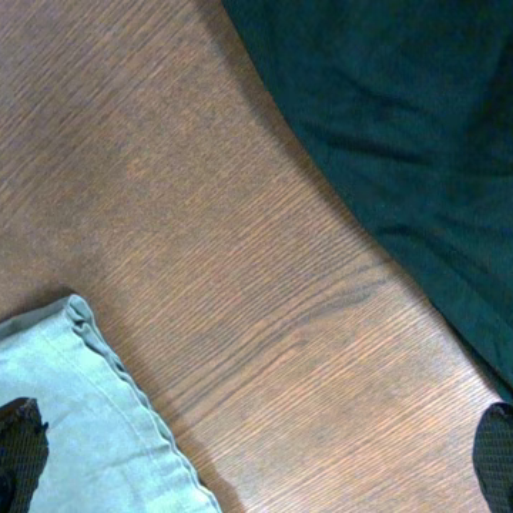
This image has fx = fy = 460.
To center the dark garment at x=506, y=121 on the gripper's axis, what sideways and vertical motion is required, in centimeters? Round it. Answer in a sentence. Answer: Aligning the claw with the dark garment at x=506, y=121 in the gripper's frame takes 13 centimeters right and 4 centimeters up.
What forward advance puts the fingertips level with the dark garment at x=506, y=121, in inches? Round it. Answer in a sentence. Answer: The forward distance from the fingertips along the tool axis to the dark garment at x=506, y=121 is 7 inches.
